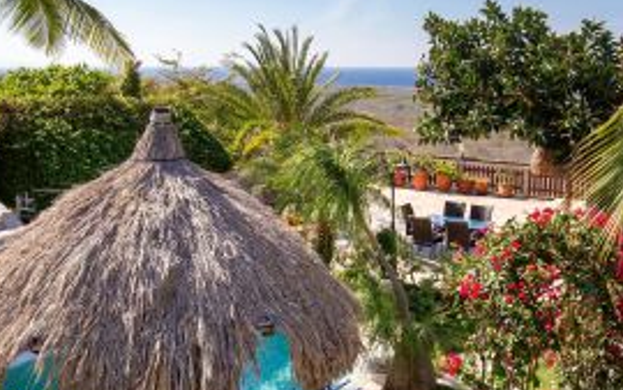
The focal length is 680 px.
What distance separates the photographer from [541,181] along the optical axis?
747 inches

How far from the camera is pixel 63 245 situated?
579 centimetres

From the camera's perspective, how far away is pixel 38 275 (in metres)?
5.60

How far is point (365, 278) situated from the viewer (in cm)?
836

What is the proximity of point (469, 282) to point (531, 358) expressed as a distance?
34.7 inches

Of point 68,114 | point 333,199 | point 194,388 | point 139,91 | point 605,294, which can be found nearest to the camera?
point 194,388

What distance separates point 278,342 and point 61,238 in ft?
8.54

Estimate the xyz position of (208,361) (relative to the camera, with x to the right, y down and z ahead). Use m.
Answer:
(-0.77, 1.22, 5.14)

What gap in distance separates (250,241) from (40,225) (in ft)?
6.48

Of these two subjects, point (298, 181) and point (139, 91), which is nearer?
point (298, 181)

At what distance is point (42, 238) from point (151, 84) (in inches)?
611

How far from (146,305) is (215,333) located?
0.58 metres

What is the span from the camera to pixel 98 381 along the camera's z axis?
5.14m

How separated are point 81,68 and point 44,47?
4705 millimetres

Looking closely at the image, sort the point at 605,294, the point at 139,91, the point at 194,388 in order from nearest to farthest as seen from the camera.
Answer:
the point at 194,388 → the point at 605,294 → the point at 139,91

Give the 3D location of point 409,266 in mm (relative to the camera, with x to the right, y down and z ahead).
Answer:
(1592, 1141, 11257)

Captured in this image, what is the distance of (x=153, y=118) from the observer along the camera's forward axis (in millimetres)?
6672

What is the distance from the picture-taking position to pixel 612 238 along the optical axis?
3.51 metres

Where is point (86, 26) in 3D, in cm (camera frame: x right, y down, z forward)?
(-450, -338, 1323)

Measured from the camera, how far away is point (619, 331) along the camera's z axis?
6.34 meters

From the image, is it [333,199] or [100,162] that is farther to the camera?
[100,162]

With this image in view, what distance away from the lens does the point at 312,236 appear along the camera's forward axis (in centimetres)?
1168
